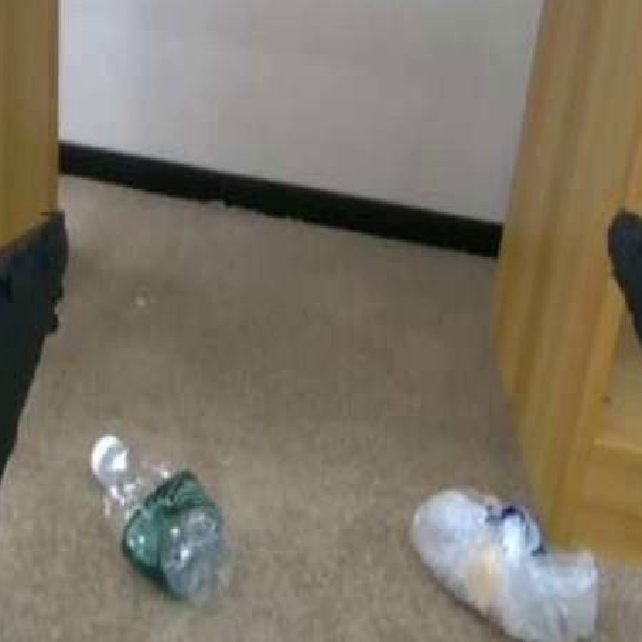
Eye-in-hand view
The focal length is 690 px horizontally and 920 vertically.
### what is distance of the small bottle near (x=160, y=509) to the camera
Report lengths in millimetres. Number only.
539

### What's the physical length of the small bottle near (x=160, y=509)? Report lengths in millimetres. Number only.
154

